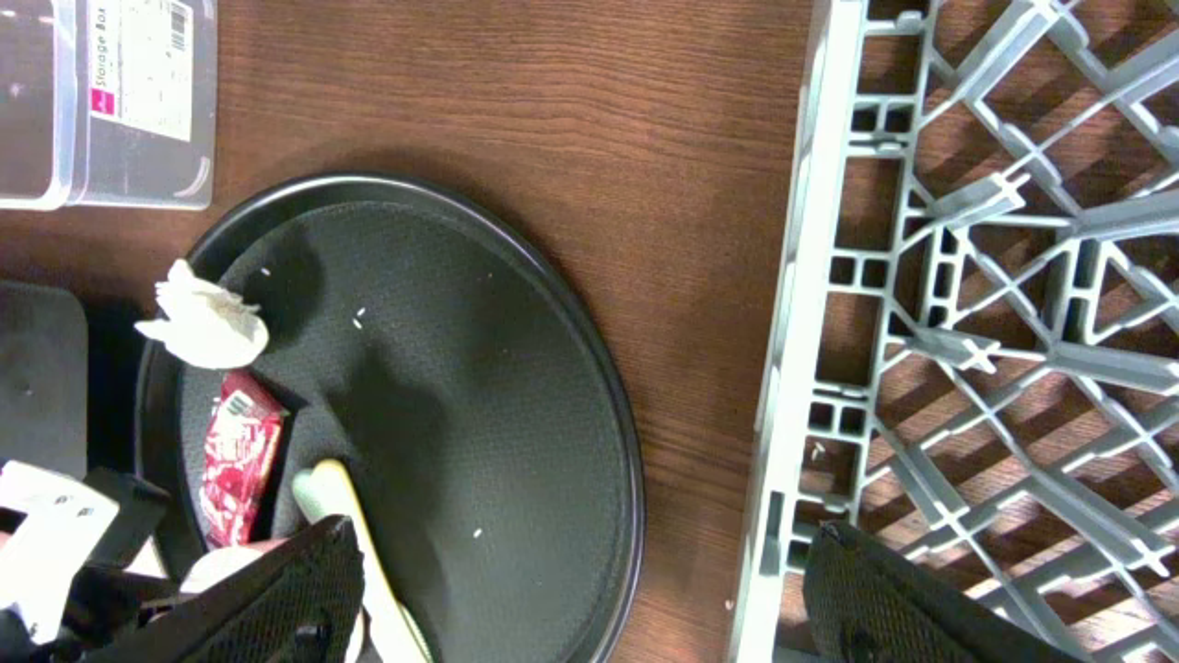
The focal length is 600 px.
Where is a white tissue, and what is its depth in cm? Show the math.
Location: (214, 334)
Edges: (184, 359), (226, 292)
Span in pixels = √((226 − 184)² + (359 − 292)²) = 79 px
Physical span ≈ 5.0 cm
Distance from the camera = focal length × physical span / span in pixels = 600 × 5.0 / 79 = 38.0 cm
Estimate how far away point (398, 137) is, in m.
0.357
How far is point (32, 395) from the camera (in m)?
0.475
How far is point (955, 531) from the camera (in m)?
0.258
